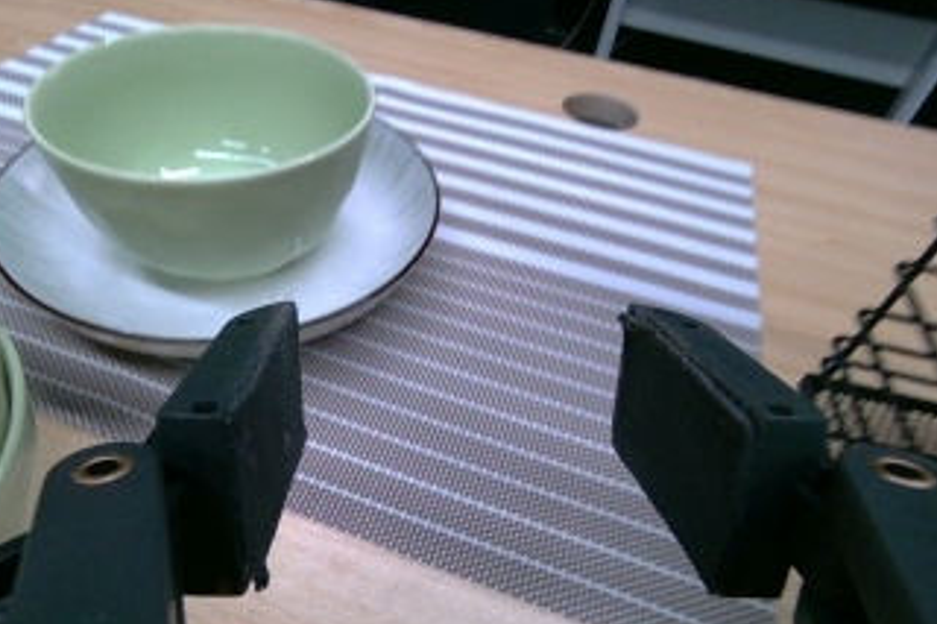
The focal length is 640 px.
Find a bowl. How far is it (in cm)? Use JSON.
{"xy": [200, 121], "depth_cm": 28.2}
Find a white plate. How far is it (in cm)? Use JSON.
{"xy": [153, 314], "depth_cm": 24.1}
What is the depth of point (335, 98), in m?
0.26
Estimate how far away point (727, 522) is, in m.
0.07
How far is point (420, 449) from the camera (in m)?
0.22
